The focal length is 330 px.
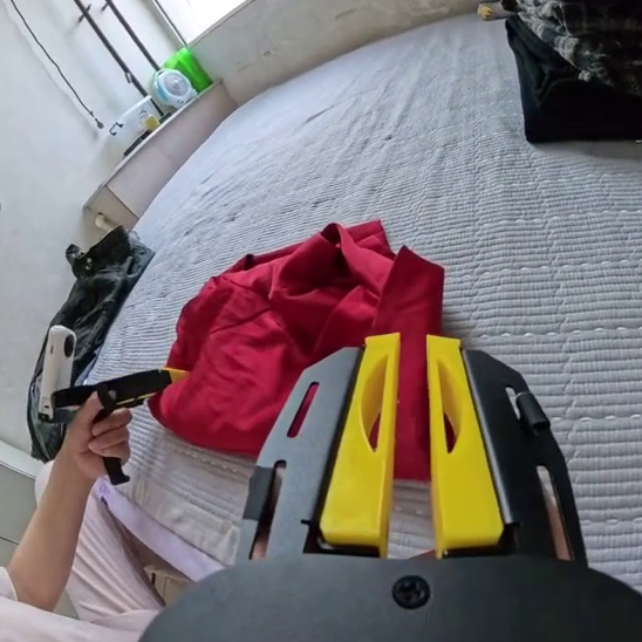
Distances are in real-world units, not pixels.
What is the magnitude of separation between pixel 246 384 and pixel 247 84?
7.789 feet

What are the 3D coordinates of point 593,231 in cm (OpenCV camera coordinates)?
(24.3, -8.9, 22.3)

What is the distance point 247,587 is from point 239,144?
55.73 inches

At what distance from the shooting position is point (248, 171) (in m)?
0.883

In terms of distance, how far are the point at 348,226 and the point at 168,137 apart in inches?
72.37

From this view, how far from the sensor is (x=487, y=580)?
0.038 meters

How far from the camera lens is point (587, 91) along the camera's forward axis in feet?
0.793

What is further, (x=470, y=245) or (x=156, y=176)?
(x=156, y=176)

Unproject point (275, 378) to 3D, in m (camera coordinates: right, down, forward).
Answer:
(-0.043, 0.053, 0.309)

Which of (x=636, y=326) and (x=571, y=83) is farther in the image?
(x=571, y=83)

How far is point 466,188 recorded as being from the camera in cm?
35.5

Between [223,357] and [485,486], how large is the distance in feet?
1.074

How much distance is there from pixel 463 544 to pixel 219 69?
8.827ft

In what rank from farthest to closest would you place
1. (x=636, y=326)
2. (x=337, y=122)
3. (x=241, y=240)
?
(x=337, y=122), (x=241, y=240), (x=636, y=326)

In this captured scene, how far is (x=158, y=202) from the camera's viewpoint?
1421mm

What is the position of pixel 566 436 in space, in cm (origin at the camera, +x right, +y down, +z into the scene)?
(15.3, 7.5, 16.0)

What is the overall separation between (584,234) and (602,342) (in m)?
0.119

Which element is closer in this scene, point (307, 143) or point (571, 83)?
point (571, 83)

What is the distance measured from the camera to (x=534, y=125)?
0.314 meters

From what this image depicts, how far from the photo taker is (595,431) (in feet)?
0.489

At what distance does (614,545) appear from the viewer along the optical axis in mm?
109

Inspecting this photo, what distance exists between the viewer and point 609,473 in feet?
0.431

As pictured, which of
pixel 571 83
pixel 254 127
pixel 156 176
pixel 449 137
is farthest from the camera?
pixel 156 176
